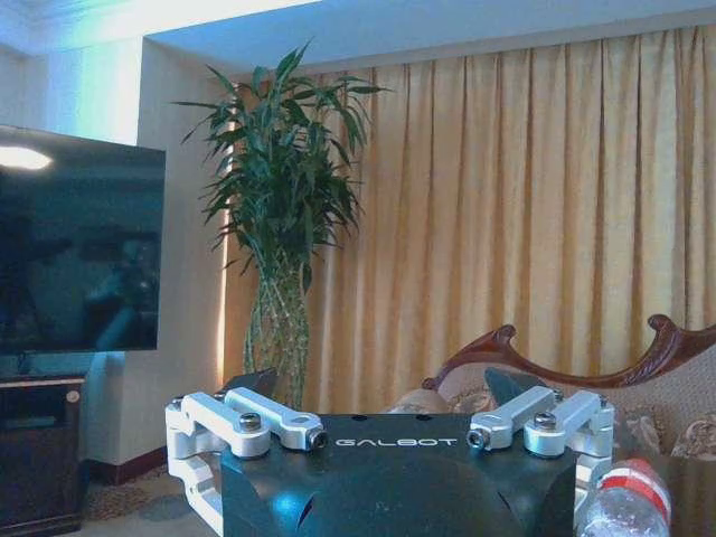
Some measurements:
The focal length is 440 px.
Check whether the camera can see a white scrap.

No

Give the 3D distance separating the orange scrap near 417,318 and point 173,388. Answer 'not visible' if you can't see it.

not visible

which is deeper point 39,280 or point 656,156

Point 656,156

